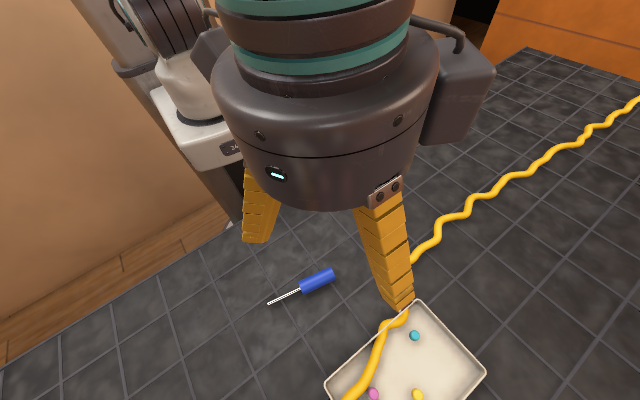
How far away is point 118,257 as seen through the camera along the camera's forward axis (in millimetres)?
1439

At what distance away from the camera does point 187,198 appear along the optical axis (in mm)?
1487

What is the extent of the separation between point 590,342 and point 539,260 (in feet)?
0.470

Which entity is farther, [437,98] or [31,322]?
[31,322]

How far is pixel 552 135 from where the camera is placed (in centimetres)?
67.6

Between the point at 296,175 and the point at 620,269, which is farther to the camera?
the point at 620,269

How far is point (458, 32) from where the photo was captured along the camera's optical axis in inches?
3.60

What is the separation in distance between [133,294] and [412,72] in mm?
675

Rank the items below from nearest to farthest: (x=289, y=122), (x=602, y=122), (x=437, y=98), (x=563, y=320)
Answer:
(x=289, y=122)
(x=437, y=98)
(x=563, y=320)
(x=602, y=122)

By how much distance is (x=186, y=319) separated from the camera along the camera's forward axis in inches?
19.37

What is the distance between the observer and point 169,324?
490 mm

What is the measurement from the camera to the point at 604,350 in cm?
40.1

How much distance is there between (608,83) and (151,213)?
203.6cm

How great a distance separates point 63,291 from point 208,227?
819mm

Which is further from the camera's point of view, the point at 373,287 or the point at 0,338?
the point at 0,338

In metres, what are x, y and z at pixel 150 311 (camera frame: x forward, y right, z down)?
(0.508, -0.352, 0.231)

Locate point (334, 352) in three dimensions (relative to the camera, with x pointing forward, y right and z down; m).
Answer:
(0.436, 0.026, 0.271)

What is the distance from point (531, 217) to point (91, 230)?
1805mm

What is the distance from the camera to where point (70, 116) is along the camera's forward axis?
0.934m

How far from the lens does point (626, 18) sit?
3.565ft

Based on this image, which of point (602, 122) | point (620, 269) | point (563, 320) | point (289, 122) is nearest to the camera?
point (289, 122)

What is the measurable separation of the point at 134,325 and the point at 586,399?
78.7cm

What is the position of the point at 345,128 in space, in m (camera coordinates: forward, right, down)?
(0.071, 0.007, -0.021)
